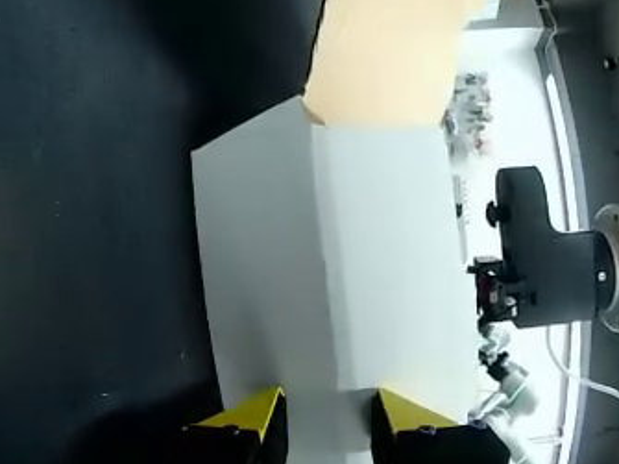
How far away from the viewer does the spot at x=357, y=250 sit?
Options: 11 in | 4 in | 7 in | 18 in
4 in
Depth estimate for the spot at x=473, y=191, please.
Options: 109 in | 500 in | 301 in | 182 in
182 in
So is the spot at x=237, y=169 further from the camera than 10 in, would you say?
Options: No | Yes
No
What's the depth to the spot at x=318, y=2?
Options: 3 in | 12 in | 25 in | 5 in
12 in
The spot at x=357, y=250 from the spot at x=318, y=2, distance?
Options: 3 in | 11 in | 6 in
11 in
